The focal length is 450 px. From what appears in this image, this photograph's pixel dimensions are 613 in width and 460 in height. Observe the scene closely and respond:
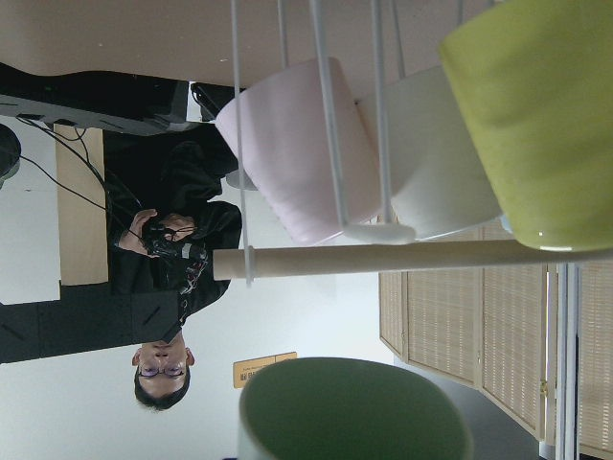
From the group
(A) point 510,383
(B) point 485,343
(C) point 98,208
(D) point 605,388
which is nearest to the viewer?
(C) point 98,208

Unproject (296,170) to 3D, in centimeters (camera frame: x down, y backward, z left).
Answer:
(-3.1, -21.7, 0.5)

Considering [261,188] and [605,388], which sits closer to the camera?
[261,188]

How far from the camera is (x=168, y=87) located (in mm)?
505

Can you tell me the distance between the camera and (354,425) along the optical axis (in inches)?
6.82

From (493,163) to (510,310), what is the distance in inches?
60.21

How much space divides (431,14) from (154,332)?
92.5cm

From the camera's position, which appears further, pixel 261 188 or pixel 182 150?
pixel 182 150

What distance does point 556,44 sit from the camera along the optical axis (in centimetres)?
12.9

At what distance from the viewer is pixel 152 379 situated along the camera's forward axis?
54.84 inches

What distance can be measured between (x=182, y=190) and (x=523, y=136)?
131.3cm

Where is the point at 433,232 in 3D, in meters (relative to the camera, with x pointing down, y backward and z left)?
(0.000, -0.239, -0.068)

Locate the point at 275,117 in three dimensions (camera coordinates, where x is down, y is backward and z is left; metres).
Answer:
(-0.055, -0.212, 0.015)

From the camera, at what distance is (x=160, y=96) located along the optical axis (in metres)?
0.506

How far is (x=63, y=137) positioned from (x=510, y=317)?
1.433 metres

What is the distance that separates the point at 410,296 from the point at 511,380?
0.610 m

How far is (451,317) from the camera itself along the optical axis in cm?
181.2

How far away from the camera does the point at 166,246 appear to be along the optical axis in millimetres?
1270

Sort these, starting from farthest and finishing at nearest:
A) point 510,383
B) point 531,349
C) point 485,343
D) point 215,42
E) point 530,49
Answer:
point 485,343 → point 510,383 → point 531,349 → point 215,42 → point 530,49

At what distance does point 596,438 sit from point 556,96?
4.920ft

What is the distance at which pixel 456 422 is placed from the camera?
0.497ft

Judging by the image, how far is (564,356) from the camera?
2.834 feet

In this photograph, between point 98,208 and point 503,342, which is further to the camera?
point 503,342
